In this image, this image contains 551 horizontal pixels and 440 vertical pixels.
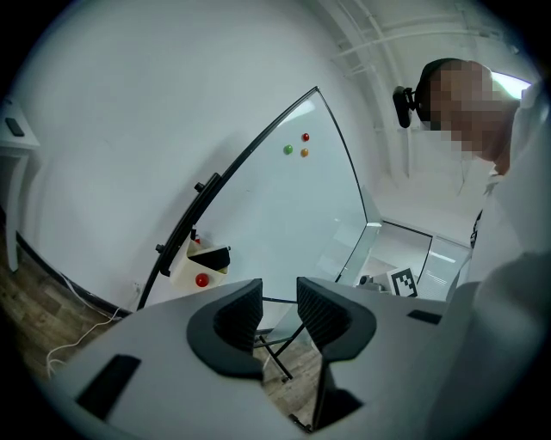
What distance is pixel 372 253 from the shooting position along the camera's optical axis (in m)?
1.763

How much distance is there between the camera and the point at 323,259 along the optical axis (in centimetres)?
74.8

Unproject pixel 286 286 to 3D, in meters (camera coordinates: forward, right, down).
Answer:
(0.614, 0.052, 0.349)

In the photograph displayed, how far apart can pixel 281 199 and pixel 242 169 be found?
6.71 inches

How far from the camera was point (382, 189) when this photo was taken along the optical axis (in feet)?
6.441

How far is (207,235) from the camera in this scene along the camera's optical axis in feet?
1.118

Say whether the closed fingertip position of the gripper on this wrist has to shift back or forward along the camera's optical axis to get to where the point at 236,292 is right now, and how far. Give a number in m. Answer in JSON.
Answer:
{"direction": "back", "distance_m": 0.036}

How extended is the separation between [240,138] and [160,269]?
451mm

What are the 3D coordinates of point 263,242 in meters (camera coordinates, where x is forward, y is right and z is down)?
(0.459, -0.046, 0.089)

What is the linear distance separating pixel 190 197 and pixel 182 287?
256mm

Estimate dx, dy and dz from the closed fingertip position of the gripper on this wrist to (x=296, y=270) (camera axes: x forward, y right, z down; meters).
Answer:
(0.513, 0.096, 0.210)

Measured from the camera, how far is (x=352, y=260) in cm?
140.4

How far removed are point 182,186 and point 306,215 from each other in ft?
1.549

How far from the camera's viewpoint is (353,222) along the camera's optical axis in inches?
34.45

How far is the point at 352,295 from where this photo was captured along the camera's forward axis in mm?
63

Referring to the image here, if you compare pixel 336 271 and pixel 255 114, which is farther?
pixel 336 271

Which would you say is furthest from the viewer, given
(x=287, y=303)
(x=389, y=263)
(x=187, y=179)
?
(x=389, y=263)

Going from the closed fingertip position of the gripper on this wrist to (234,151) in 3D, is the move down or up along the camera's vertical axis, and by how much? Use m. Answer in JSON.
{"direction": "up", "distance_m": 0.258}

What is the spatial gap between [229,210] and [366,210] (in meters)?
1.763

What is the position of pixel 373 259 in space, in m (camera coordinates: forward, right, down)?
(1.792, 1.591, 0.675)

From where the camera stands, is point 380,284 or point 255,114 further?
point 255,114

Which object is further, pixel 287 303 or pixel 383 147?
pixel 383 147

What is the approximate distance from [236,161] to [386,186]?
2732 millimetres

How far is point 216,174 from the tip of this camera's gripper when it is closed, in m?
0.302

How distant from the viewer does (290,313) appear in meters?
1.257

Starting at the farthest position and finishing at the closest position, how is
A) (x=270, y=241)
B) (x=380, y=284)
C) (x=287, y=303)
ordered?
(x=287, y=303)
(x=270, y=241)
(x=380, y=284)

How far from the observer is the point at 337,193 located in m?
0.659
